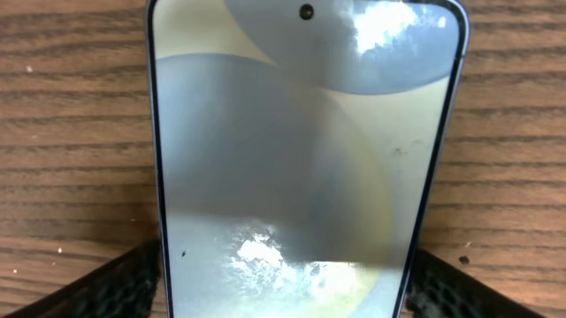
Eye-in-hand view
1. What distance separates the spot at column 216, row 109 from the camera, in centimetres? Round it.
Estimated at 8 cm.
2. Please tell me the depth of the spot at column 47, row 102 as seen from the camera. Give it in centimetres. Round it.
Approximately 8 cm.
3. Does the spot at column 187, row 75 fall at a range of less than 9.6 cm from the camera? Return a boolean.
True
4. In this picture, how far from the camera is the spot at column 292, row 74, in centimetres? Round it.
The camera is 7 cm from the spot at column 292, row 74.
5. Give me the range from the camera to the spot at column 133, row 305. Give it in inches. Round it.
The spot at column 133, row 305 sits about 3 in away.
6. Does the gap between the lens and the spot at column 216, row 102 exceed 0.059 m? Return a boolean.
True
